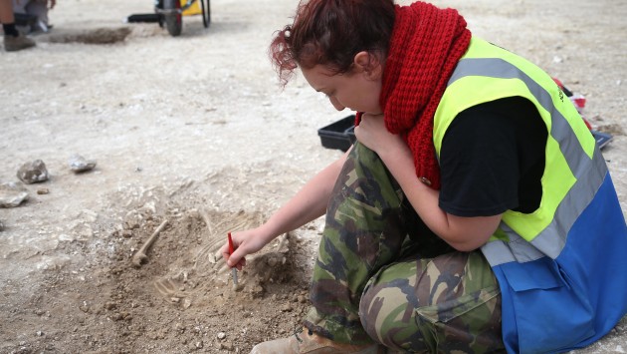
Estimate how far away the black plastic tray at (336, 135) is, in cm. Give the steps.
Edges: (317, 133), (353, 133)
Real span ≈ 19.2 cm
Apparent span = 353 - 317 = 36 px
Focal length ≈ 600 px
Distance = focal length · real span / apparent span = 600 · 19.2 / 36 = 320.0 cm
